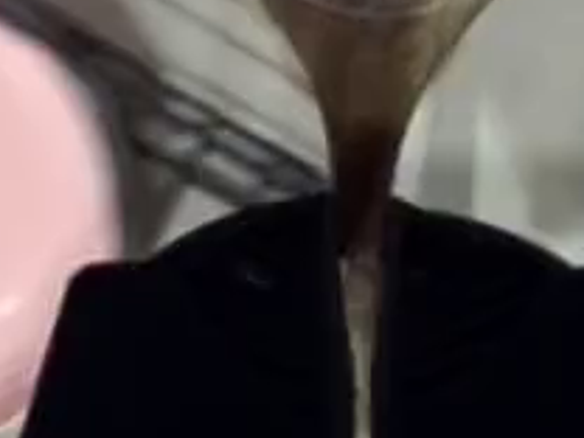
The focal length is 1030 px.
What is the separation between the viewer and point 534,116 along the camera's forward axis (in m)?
0.359

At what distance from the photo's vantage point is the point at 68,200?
373 mm

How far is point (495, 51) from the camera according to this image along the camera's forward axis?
14.04 inches

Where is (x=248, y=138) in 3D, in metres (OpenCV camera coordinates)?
(-0.016, -0.030, 0.385)

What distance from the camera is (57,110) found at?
35.6 centimetres

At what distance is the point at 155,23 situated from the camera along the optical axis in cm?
38.4

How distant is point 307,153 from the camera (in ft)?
1.253

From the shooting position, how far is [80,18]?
0.391 meters

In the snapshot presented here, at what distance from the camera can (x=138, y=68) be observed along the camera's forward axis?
389 mm

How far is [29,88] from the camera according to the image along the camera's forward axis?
359mm
